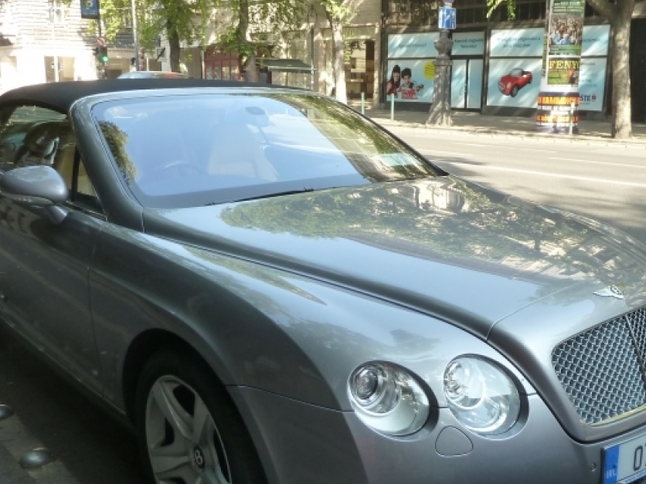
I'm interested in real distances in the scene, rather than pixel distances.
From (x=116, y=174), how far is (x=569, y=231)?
1738mm

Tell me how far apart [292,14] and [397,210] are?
32453 mm

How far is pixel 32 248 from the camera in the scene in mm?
3752

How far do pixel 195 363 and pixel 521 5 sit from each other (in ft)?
93.5

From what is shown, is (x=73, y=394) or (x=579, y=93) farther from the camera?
(x=579, y=93)

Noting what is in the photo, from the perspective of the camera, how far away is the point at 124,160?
3.43m

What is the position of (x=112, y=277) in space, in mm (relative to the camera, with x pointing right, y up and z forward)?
(-742, -127, 3057)

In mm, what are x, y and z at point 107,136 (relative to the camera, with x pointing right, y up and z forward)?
(-872, 425, 3539)

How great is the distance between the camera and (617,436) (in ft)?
7.81

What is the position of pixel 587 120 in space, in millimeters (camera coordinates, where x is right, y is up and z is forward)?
(8435, 3856, 27396)

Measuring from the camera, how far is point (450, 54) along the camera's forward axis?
2910 centimetres

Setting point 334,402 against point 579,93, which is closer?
point 334,402

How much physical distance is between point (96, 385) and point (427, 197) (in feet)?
4.96

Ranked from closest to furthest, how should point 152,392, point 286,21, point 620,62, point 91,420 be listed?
point 152,392, point 91,420, point 620,62, point 286,21

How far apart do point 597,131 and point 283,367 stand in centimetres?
2290

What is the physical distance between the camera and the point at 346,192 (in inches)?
138

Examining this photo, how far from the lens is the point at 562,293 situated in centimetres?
251

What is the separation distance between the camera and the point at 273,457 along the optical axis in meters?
2.34

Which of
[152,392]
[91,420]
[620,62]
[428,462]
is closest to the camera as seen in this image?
[428,462]

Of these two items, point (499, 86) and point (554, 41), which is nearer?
point (554, 41)

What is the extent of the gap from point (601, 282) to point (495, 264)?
331 millimetres

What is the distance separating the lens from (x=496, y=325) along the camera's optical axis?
231cm

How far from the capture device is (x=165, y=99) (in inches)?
152
